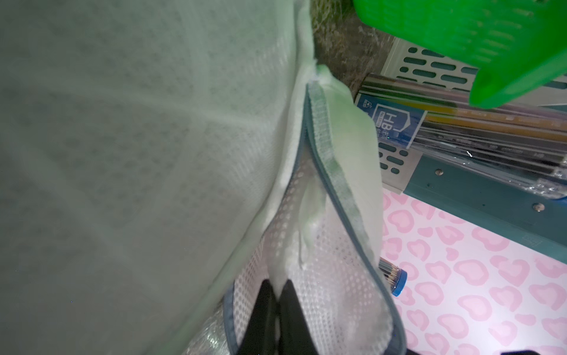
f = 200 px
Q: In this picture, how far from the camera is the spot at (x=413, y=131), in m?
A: Close to 0.206 m.
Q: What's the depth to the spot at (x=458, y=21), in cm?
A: Approximately 9.0 cm.
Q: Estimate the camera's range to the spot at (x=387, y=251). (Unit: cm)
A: Around 66.8 cm.
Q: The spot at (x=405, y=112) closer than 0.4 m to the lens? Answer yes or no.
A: Yes.
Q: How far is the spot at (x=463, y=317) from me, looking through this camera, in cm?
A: Around 57.9 cm.
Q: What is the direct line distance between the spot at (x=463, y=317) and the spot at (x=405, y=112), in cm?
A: About 71.4 cm apart.
